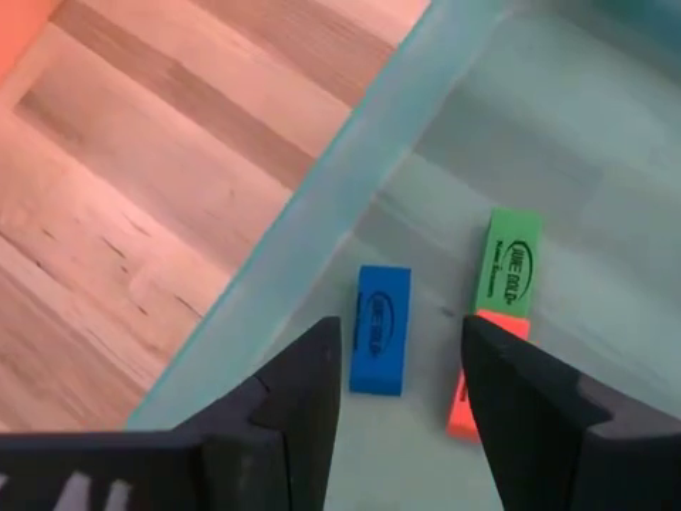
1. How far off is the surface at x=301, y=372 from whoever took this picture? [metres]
It's about 0.076 m away.
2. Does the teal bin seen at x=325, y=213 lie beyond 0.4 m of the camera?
no
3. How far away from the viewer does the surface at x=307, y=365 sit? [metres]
Somewhere near 0.078 m.
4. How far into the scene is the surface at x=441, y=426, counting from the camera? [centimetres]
17.8 cm.
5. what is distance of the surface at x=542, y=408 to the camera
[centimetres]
I'd estimate 6.8 cm.
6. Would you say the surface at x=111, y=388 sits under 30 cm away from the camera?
yes
